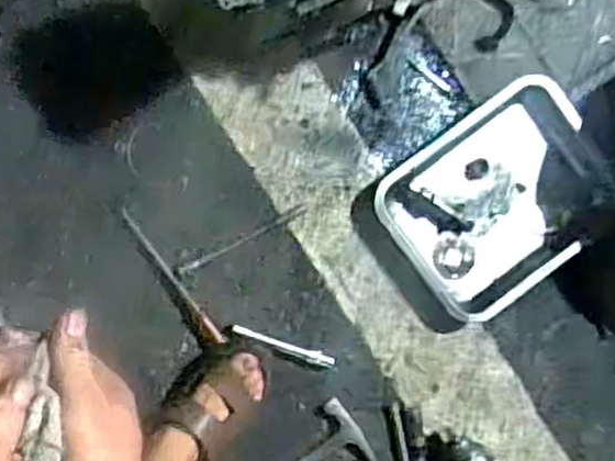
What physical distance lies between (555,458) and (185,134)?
27.46 inches

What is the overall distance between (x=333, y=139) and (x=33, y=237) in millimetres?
442

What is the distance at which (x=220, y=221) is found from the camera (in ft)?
3.650

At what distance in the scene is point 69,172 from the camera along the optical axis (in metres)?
1.086

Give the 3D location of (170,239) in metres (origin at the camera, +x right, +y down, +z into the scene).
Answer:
(-0.193, 0.013, 1.103)

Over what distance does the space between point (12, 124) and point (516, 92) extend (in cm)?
69.4

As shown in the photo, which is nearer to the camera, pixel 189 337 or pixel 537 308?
pixel 189 337

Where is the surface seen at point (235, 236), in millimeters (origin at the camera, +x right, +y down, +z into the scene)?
(-102, 9, 1114)

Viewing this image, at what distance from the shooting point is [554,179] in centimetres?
120.1

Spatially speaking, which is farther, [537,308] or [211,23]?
[537,308]

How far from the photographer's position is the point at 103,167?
1.094 m

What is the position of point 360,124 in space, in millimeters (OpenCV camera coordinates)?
(69, -145, 1150)

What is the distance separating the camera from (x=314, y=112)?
1.130 m

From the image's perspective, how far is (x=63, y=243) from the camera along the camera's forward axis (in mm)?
1080

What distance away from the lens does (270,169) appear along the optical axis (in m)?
1.122

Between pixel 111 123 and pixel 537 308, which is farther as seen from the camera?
pixel 537 308

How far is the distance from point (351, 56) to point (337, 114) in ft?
0.262

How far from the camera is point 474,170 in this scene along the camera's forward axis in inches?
45.98

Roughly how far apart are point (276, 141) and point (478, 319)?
0.379m

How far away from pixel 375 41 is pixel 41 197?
0.509m

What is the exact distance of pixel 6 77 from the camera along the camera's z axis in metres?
1.070
